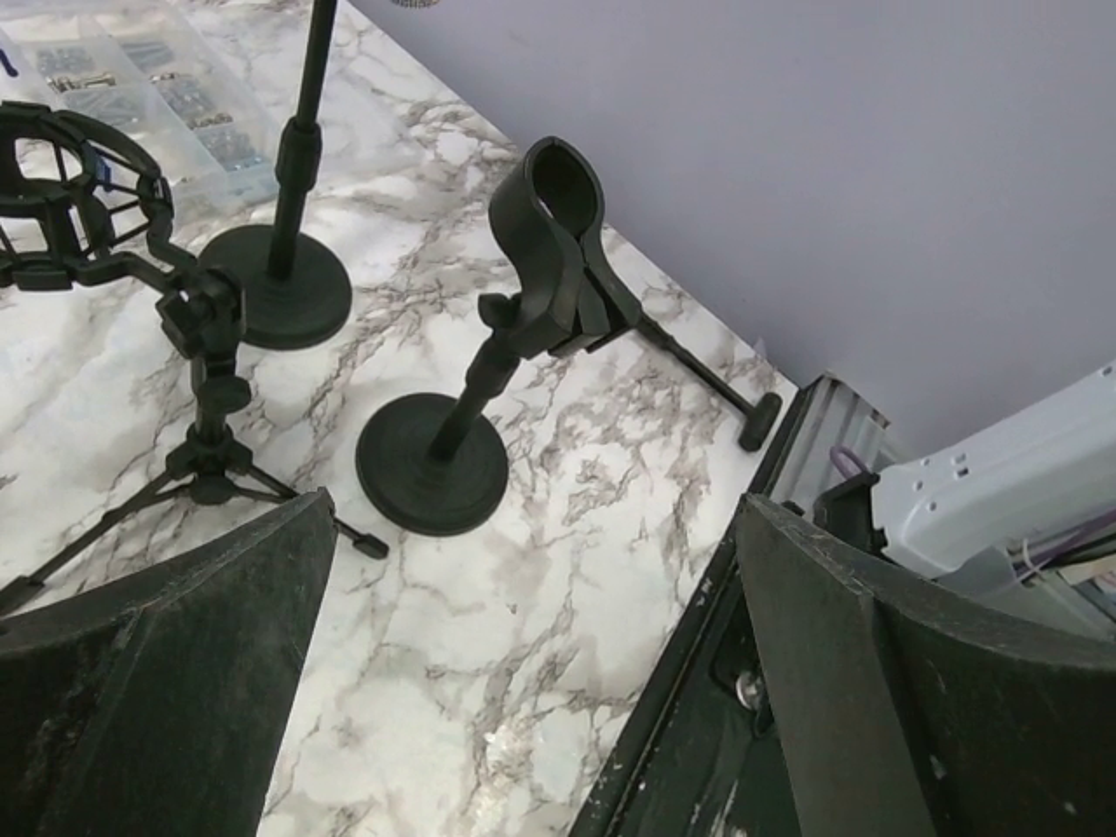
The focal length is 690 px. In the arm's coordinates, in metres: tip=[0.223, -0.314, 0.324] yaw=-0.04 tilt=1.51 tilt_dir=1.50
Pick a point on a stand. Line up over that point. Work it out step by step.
Stand: at (292, 278)
Spot straight below the gripper: (322, 758)
Gap right in the picture ~ -0.090 m
Gap up in the picture ~ 0.314 m
Picture right, in the arm's axes = (cos(yaw), sin(yaw)) = (cos(-0.04), sin(-0.04)) = (0.999, -0.040)
Picture up, in the arm's axes = (-sin(yaw), cos(yaw)) = (0.040, 0.999)
Move = gap right * picture right + gap up * picture up = -0.090 * (0.999, -0.040) + 0.314 * (0.040, 0.999) = (-0.077, 0.317) m
Target = tip + move = (0.223, -0.314) + (-0.077, 0.317) = (0.146, 0.003) m
Distance to move = sqrt((-0.077)**2 + 0.317**2) = 0.326 m
Already lined up (within 0.02 m)? 0.326 >= 0.02, so no
